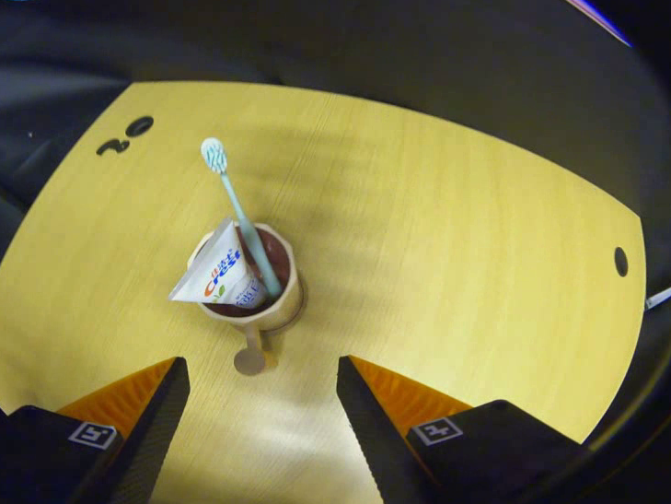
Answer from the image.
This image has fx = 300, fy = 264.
Say how far the wooden desktop at pixel 451,262 is from the surface at 309,204. The surface at 309,204 lies at a distance from the wooden desktop at pixel 451,262 of about 17.6 centimeters.
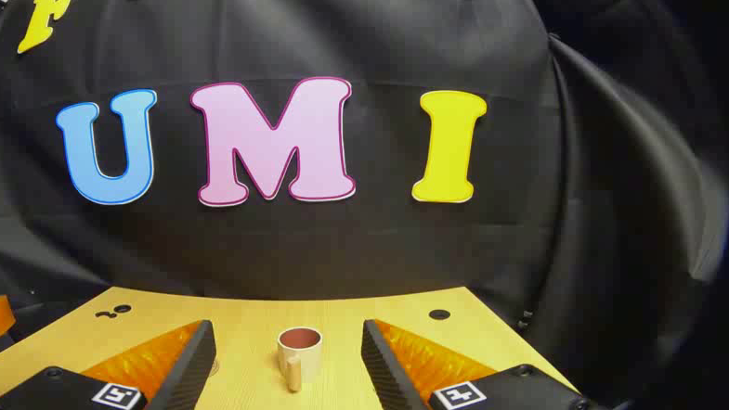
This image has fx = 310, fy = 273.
Say how far the cup at pixel 300,354 is from the surface at 292,96. The surface at 292,96 lies at a distance from the cup at pixel 300,354 of about 56.6 centimeters.
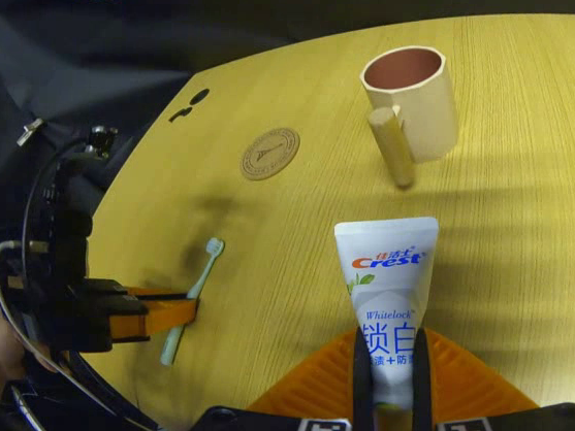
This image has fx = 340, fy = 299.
Say how far the surface at 267,337 is from the empty beige handled cup at pixel 412,99. The empty beige handled cup at pixel 412,99 lies at a distance from the surface at 267,337 of about 26.6 centimeters.
